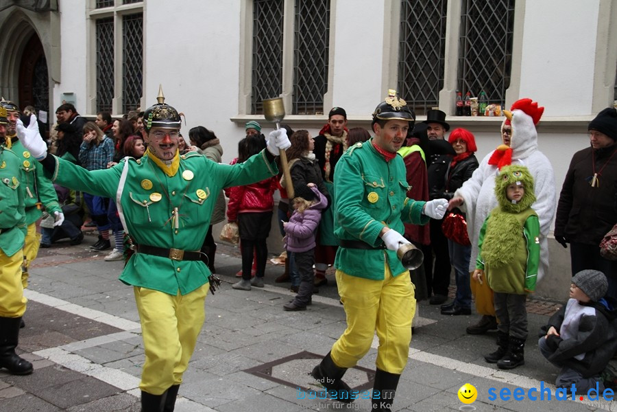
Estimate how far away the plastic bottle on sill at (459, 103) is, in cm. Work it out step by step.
Opposite edges: (460, 91), (459, 116)
Actual span ≈ 31.6 cm
Apparent span = sqrt((460 - 459)^2 + (116 - 91)^2) = 25 px
Focal length ≈ 680 px
Distance from the camera = focal length * actual span / apparent span = 680 * 31.6 / 25 = 859.5 cm
